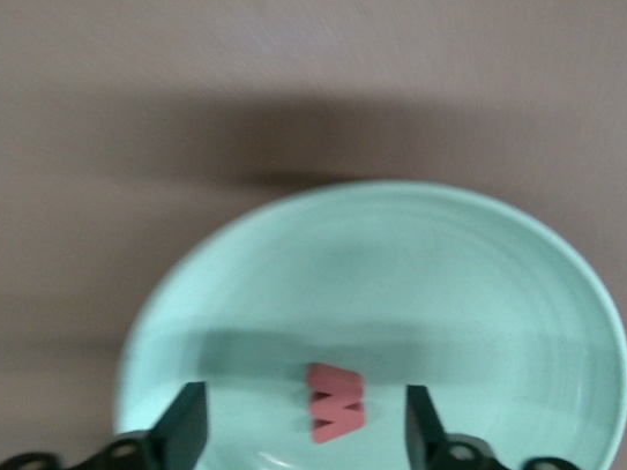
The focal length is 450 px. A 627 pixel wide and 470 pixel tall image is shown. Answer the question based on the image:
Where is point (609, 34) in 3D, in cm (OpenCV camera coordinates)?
(10.4, -7.1, 15.2)

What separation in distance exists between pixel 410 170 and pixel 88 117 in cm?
11.8

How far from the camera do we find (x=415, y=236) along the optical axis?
0.167 m

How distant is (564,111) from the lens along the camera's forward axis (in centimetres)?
16.0

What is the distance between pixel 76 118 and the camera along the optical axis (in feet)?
0.537

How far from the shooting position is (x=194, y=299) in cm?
16.5

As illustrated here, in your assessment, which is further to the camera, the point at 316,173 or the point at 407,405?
the point at 316,173

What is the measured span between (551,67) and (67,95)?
0.172 m

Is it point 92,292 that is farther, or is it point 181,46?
point 92,292

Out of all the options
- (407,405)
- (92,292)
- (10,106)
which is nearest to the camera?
(407,405)

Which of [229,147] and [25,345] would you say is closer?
[229,147]

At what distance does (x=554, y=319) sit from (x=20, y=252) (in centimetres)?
21.2

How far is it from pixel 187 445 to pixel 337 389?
0.224 feet

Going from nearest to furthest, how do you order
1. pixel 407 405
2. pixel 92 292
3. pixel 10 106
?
1. pixel 407 405
2. pixel 10 106
3. pixel 92 292

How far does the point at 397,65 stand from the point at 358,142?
1.18 inches

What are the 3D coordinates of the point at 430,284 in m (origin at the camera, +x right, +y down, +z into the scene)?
(0.046, 0.020, 0.175)

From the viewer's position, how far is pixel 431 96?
159mm

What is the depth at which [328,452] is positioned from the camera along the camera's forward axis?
0.200 metres

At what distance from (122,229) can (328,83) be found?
95mm

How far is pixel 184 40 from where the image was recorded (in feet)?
0.510

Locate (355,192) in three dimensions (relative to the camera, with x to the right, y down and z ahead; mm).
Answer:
(14, -14, 144)

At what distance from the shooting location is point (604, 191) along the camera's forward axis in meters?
0.168

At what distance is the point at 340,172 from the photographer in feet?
0.550
